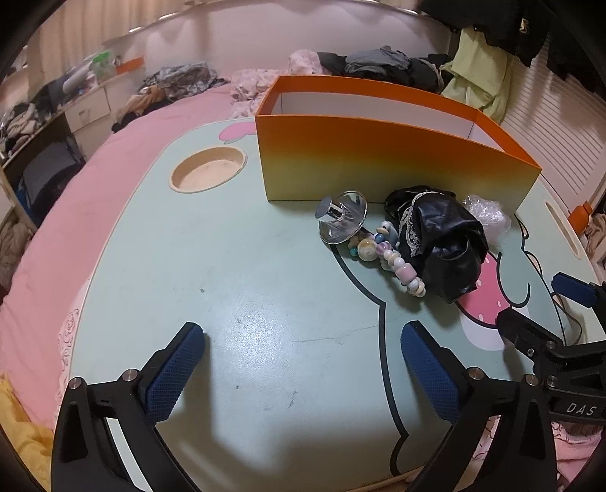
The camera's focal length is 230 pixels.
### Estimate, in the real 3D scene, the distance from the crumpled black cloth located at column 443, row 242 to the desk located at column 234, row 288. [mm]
About 116 millimetres.

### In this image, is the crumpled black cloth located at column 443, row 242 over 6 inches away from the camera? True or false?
False.

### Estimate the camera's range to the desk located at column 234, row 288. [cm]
About 12.8 centimetres.

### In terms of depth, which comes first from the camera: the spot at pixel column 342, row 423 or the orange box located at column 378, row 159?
The spot at pixel column 342, row 423.

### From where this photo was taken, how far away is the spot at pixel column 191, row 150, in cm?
About 22.3 centimetres.

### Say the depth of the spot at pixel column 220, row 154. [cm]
About 22.3 centimetres.

